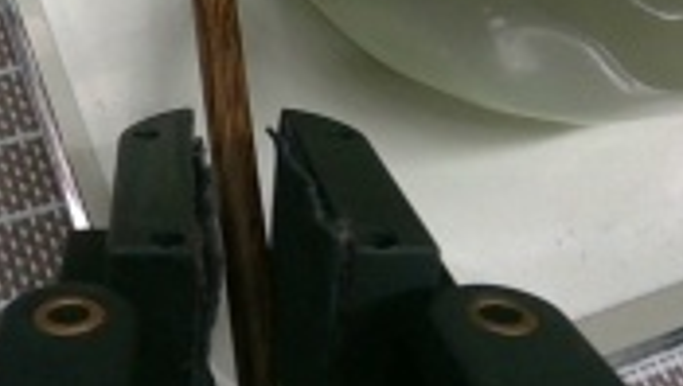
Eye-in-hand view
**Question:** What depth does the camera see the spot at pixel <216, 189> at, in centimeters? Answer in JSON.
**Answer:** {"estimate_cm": 9.5}

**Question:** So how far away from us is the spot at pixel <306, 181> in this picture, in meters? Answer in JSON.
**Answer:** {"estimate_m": 0.089}

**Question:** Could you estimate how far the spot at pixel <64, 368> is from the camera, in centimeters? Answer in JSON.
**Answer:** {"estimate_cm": 6.3}

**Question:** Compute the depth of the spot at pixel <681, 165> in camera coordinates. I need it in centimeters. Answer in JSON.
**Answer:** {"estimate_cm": 15.9}

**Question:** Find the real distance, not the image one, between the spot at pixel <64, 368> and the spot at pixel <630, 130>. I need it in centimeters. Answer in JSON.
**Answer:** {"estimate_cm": 12.1}

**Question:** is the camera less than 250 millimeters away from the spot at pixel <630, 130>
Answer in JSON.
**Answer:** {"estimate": true}

